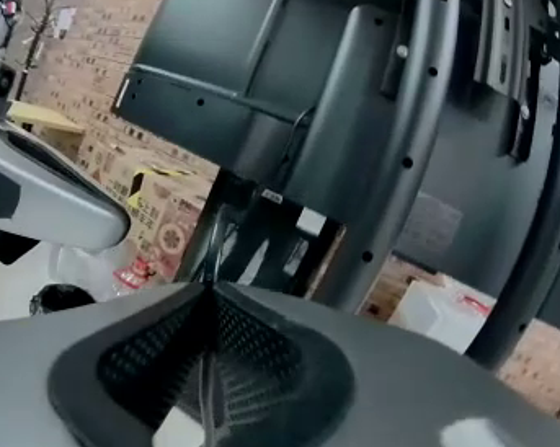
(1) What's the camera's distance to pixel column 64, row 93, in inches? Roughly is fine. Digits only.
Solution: 48
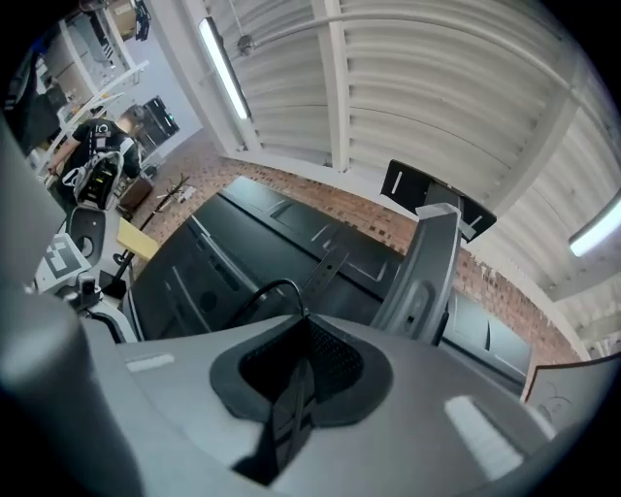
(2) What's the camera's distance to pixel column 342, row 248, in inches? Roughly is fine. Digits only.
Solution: 12
